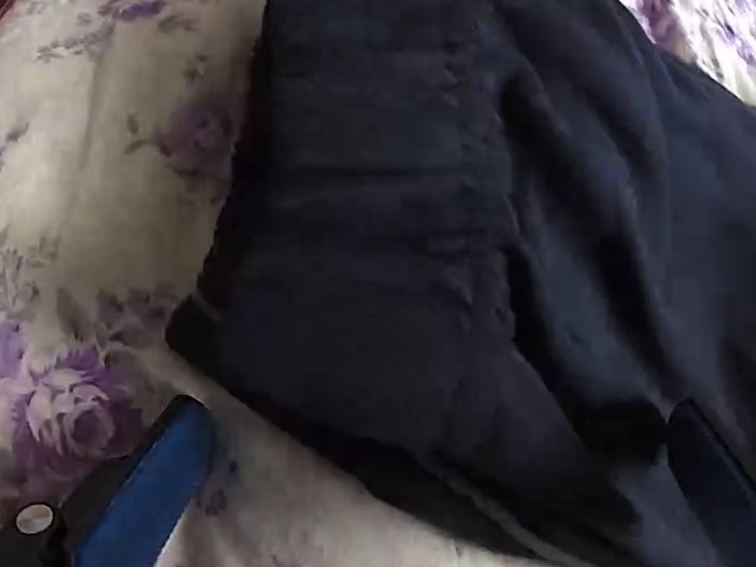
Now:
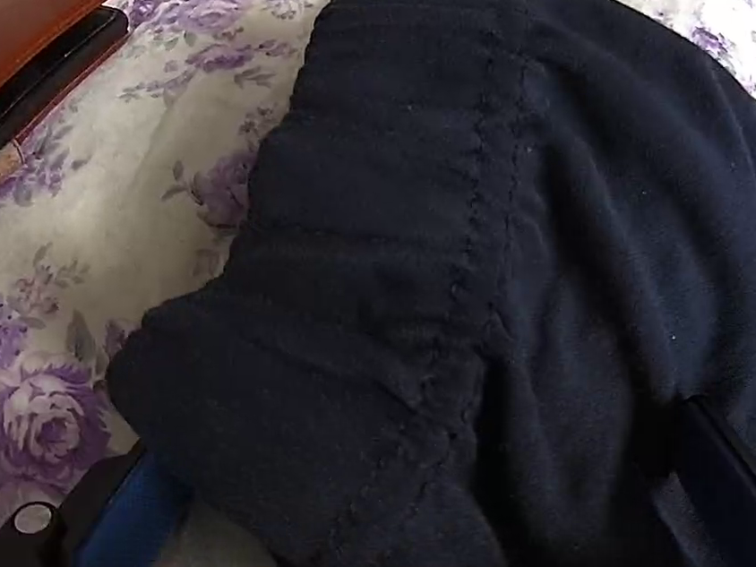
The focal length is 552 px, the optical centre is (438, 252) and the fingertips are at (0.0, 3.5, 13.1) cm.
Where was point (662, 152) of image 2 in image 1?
[582, 71]
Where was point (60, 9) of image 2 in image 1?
out of view
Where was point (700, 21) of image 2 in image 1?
out of view
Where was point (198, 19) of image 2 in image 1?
out of view
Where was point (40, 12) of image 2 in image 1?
out of view
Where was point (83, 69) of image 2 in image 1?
out of view
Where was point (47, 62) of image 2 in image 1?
out of view
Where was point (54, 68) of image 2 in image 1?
out of view
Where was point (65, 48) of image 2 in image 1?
out of view
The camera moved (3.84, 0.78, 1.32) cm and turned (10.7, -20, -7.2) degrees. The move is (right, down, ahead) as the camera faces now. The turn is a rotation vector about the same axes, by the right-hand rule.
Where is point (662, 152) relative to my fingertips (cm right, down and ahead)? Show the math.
Match in image 1: (582, 71)
Lens distortion: large, but it mostly cancels out here
With the camera's turn undone = (582, 71) rotated by (-10.7, 20, 7.2) degrees = (826, 194)
Parallax in x = 826 − 662 = 164 px
Pixels from centre = 826 − 438 = 388 px
Depth = (focal length × move right − pixels from centre × move ahead) ÷ parallax = (552 × 3.84 − 388 × 1.32) ÷ 164 = (2119.68 − 512.16) ÷ 164 = 1607.52 ÷ 164 = 9.8 cm
Right of the camera ≈ 4.3 cm
Down from the camera ≈ -1.9 cm
From the fingertips = (right, down, depth) − fingertips = (4.3, -1.9, 9.8) − (0.0, 3.5, 13.1) = (4.3, -5.4, -3.3) cm
Between the fingers? no
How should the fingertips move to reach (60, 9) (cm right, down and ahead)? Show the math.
Match in image 1: out of view, so can't triangulate
Depth ≈ 14.1 cm
Right of the camera ≈ -12.8 cm
Down from the camera ≈ -8.2 cm
From the fingertips = (right, down, depth) − fingertips = (-12.8, -8.2, 14.1) − (0.0, 3.5, 13.1) = (-12.8, -11.7, 1.0) cm
Between the fingers? no
